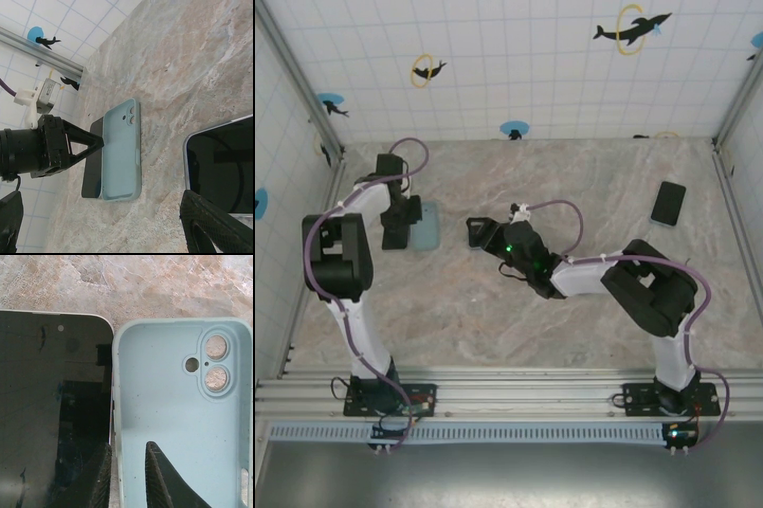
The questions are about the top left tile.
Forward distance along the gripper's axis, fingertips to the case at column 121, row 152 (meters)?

0.185 meters

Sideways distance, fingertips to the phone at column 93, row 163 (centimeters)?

left: 1.3 centimeters

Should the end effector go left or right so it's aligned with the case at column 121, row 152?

right

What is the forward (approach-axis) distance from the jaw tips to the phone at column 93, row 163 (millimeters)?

231 millimeters

